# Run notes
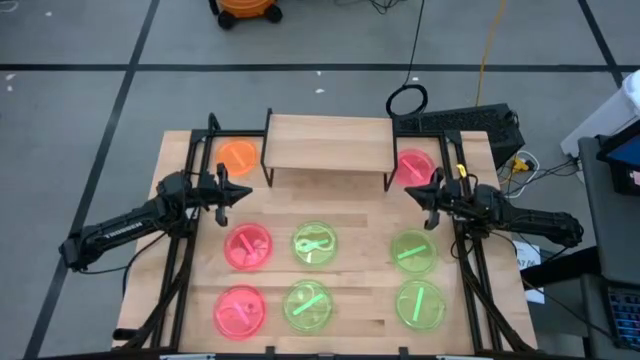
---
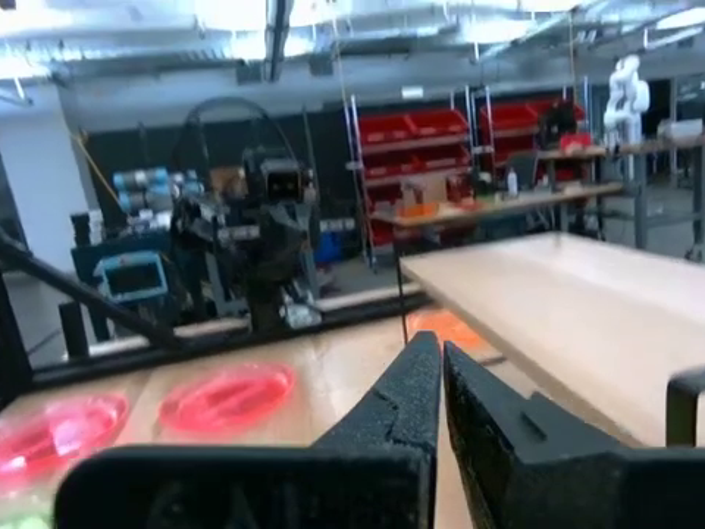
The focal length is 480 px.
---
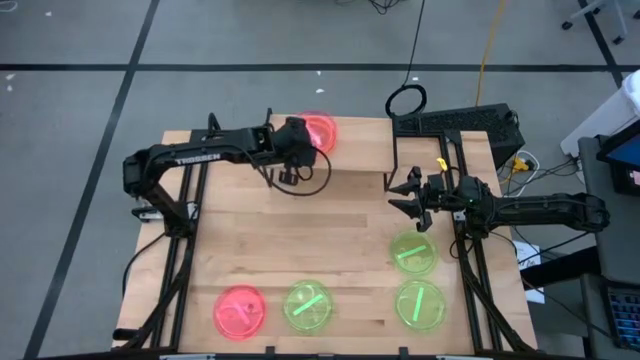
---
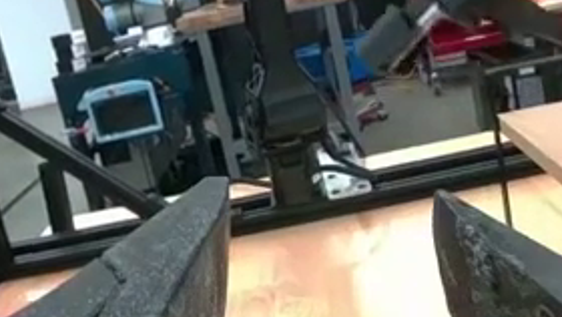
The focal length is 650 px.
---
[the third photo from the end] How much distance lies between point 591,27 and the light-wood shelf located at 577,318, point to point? about 5.44 m
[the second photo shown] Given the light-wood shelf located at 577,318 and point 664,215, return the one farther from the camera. point 664,215
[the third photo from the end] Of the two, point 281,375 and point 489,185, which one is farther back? point 489,185
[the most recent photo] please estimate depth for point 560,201 about 0.64 m
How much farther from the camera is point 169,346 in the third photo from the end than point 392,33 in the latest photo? 0.38 m
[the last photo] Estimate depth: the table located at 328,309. about 0.55 m
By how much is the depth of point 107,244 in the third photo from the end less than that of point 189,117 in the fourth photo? 0.38 m
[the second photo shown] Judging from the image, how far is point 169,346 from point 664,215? about 3.64 m
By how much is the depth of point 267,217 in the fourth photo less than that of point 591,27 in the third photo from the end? 3.87 m
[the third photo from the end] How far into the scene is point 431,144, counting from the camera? about 3.99 m
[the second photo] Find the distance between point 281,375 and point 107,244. about 2.18 m
